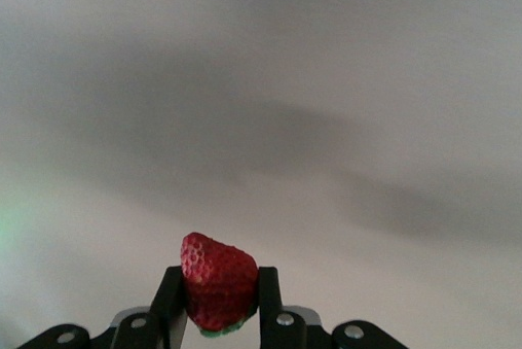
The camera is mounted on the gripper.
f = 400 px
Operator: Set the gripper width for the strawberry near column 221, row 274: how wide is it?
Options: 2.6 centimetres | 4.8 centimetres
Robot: 2.6 centimetres
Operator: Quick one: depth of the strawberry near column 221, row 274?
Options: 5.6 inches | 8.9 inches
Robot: 5.6 inches
